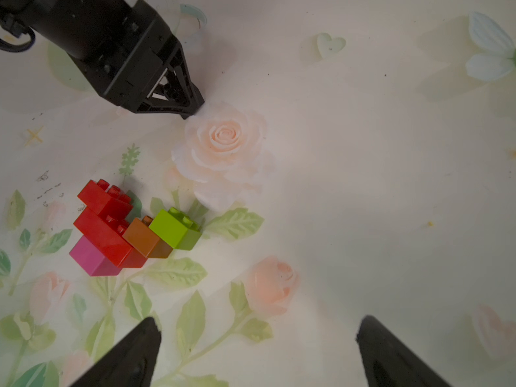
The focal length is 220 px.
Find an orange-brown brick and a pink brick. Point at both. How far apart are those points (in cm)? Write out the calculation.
Orange-brown brick: pixel (138, 234), depth ~ 19.3 cm
Pink brick: pixel (85, 253), depth ~ 19.7 cm
Gap in the image plane ~ 5.2 cm
Depth gap = 19.7 - 19.3 = 0.4 cm
Total distance = sqrt(gap in the image plane**2 + depth gap**2) = sqrt(5.2**2 + 0.4**2) = 5.2 cm
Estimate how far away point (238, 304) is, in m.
0.199
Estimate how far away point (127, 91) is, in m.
0.169
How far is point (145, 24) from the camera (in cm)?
15.3
